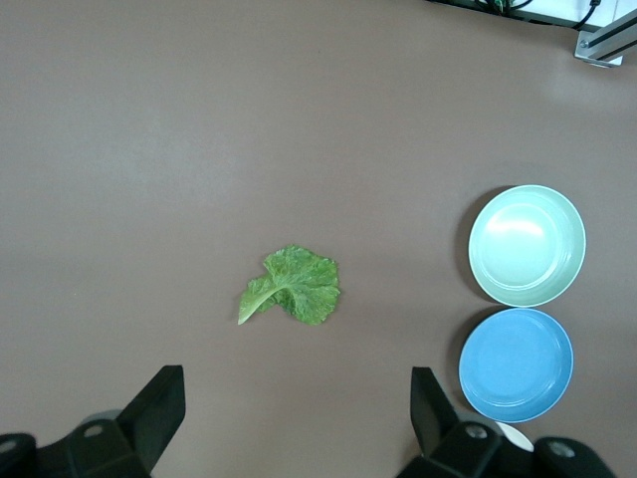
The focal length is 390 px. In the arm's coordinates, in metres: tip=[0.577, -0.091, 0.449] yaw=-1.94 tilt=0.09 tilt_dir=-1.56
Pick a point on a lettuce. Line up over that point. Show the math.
Lettuce: at (300, 283)
Spot straight below the gripper: (293, 267)
Gap right in the image ≈ 0.010 m
Gap up in the image ≈ -0.026 m
Image right, in the arm's axes = (cos(yaw), sin(yaw)) = (cos(-1.94), sin(-1.94)) = (-0.361, -0.933)
Image up, in the arm's axes = (-sin(yaw), cos(yaw)) = (0.933, -0.361)
Move = gap right × image right + gap up × image up = 0.010 × (-0.361, -0.933) + (-0.026) × (0.933, -0.361) = (-0.028, 0.000) m
Target = tip + move = (0.577, -0.091) + (-0.028, 0.000) = (0.549, -0.091) m
Distance to move = √((-0.028)² + 0.000²) = 0.028 m
Lined up already (within 0.02 m)? 0.028 ≥ 0.02, so no
